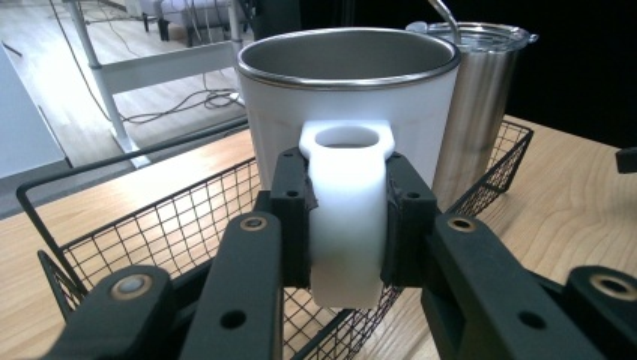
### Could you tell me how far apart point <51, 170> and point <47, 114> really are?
I'd say 2.3 feet.

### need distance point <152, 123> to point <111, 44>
That's roughly 6.1 feet.

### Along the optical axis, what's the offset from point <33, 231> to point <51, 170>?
Point <51, 170> sits 3.7 feet further back.

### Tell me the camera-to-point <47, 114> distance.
Looks like 6.2 feet.

